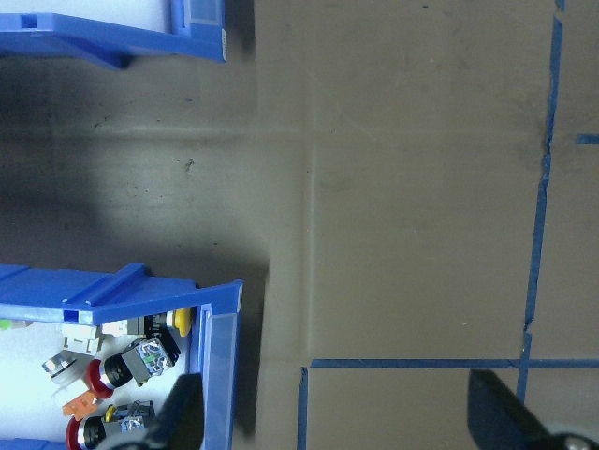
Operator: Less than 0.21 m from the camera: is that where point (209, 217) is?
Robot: No
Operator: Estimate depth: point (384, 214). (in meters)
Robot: 0.439 m
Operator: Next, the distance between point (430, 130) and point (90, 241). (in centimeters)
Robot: 35.8 cm
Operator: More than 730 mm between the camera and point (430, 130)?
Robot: No
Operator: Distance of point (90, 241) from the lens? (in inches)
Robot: 17.2 in
